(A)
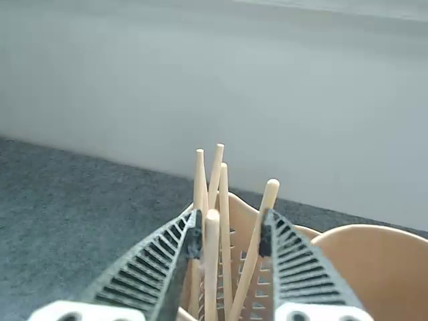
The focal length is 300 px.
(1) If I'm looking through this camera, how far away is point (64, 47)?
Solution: 39.0 centimetres
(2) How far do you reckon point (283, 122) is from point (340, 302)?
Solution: 29.2 centimetres
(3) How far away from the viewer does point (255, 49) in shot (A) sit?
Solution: 31.6 centimetres
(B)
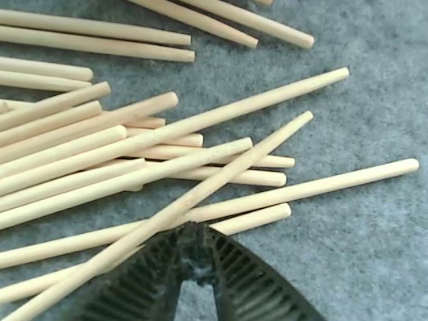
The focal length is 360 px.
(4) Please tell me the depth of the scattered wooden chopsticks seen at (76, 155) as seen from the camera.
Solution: 13.2 centimetres
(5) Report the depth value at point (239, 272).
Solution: 9.7 centimetres
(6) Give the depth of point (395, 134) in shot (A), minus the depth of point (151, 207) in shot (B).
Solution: 18.3 centimetres
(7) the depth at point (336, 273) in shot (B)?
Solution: 14.2 centimetres
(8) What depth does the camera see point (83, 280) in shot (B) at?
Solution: 12.6 centimetres
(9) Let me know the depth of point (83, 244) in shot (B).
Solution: 13.2 centimetres
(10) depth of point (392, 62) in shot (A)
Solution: 28.3 centimetres
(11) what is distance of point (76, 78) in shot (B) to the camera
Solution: 14.3 centimetres
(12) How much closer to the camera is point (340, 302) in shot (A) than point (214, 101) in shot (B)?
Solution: 7.1 centimetres
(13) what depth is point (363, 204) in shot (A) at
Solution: 38.8 centimetres
